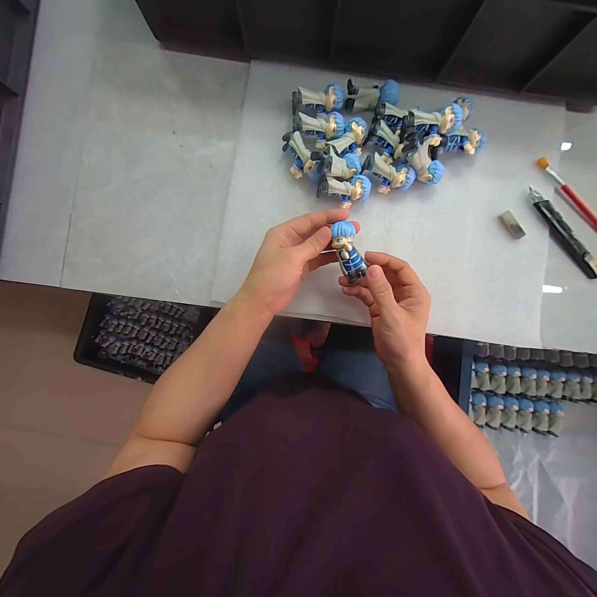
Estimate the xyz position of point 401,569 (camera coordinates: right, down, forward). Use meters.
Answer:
(0.059, 0.157, 0.150)

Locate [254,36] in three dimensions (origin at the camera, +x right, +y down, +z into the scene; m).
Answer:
(-0.052, -0.310, 0.308)

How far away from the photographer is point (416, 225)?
32.9 centimetres

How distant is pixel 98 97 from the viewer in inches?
13.14

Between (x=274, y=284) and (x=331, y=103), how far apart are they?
0.779 feet

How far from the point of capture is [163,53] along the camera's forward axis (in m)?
0.338

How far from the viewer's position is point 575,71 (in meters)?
0.294

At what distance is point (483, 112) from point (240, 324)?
0.408 m

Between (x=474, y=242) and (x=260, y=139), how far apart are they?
11.73 inches

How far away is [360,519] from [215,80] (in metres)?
0.478

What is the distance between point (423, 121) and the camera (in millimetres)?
285

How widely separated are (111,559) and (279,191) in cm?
34.4

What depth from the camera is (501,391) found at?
51.4 cm

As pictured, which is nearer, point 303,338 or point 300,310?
point 300,310

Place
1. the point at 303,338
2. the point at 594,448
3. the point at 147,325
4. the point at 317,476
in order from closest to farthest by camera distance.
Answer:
the point at 317,476
the point at 594,448
the point at 303,338
the point at 147,325

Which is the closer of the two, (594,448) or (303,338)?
(594,448)

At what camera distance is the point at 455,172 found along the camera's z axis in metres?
0.332

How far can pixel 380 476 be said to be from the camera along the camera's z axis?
0.200 metres

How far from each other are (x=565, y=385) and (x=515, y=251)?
1.304 feet

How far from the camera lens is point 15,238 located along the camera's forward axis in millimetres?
323

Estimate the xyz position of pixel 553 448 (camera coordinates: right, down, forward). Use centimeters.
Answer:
(50.8, 30.0, 52.0)

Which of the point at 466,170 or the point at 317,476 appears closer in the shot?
the point at 317,476

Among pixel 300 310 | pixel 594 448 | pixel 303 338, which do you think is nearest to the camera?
pixel 300 310
